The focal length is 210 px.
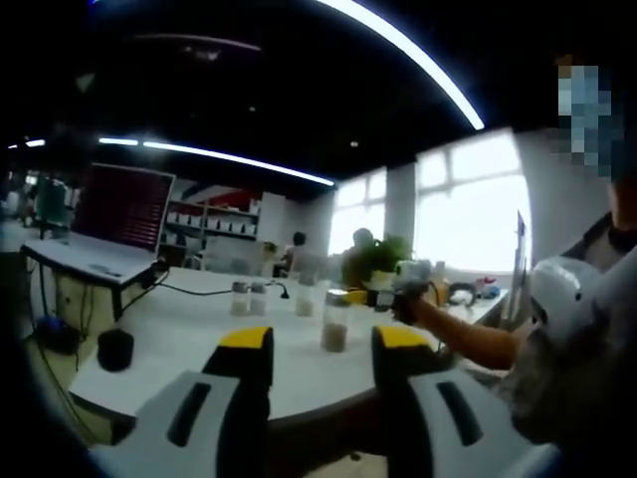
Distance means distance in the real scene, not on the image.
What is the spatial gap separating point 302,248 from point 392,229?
1.497 metres

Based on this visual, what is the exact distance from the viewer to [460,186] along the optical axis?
7.567 ft

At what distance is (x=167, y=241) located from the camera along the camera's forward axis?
13.167 ft

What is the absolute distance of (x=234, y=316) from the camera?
49.7cm

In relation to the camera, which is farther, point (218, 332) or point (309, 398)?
point (218, 332)

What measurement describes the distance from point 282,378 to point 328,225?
4.757 metres

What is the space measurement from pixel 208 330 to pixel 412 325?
1.454 feet

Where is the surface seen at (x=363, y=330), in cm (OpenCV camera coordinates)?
(11.0, 25.8, 52.2)

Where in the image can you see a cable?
(201, 294)

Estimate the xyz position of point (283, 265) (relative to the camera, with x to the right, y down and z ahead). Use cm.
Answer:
(-64.2, 46.3, 324.3)

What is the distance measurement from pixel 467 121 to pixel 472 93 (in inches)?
23.32

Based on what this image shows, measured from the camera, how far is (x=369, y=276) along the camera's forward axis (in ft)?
4.190

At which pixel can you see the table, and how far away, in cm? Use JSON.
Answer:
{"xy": [189, 339], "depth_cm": 30.1}

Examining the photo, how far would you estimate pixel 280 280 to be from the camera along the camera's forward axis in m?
1.325

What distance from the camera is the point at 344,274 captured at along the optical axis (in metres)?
1.404

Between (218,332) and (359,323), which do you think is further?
(359,323)

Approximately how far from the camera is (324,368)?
30.1 centimetres

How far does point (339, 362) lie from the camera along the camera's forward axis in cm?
32.7

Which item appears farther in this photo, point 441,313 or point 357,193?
point 357,193
